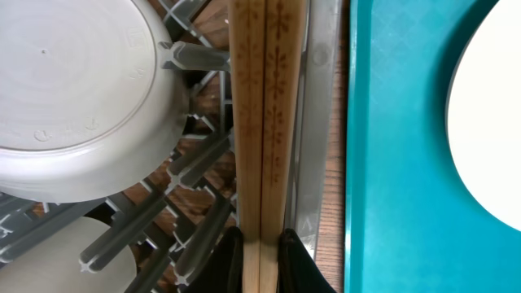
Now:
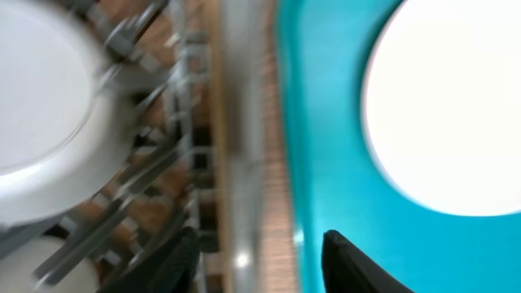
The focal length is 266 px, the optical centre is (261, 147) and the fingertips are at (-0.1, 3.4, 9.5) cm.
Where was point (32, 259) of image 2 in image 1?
[80, 237]
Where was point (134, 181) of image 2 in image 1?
[187, 172]
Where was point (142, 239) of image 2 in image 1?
[181, 229]
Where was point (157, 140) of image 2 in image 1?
[210, 126]
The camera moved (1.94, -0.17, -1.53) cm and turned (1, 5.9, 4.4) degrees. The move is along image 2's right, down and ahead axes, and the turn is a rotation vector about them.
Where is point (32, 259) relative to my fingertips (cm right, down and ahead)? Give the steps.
Match in image 1: (80, 237)
Lens distortion: small, but the point shifts too little to triangulate reliably
Estimated depth ≈ 18.0 cm
Right of the camera ≈ -15.7 cm
Down from the camera ≈ 7.7 cm
From the fingertips = (right, down, depth) − fingertips = (-15.7, 7.7, 18.0) − (-0.1, 3.4, 9.5) = (-15.6, 4.3, 8.5) cm
If I closed now, would that point be between the fingertips? no
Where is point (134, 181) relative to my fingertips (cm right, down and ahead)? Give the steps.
Match in image 1: (187, 172)
Lens distortion: small
Without the rotation = (187, 172) rotated by (-1, -5.9, -4.4) degrees = (159, 185)
Parallax in x = 159 − 134 = 25 px
Pixels from centre = 159 − 261 = -102 px
Depth = (focal length × move right − pixels from centre × move ahead) / parallax = (266 × 1.94 − (-102) × (-1.53)) / 25 = (516.04 − 156.06) / 25 = 359.98 / 25 = 14.4 cm
Right of the camera = (x − centre x) × depth / focal length = (134 − 261) × 14.4 / 266 = -6.9 cm
Down from the camera = (y − centre y) × depth / focal length = (181 − 147) × 14.4 / 266 = 1.8 cm
From the fingertips = (right, down, depth) − fingertips = (-6.9, 1.8, 14.4) − (-0.1, 3.4, 9.5) = (-6.8, -1.6, 4.9) cm
If I closed now, would that point be between the fingertips? no
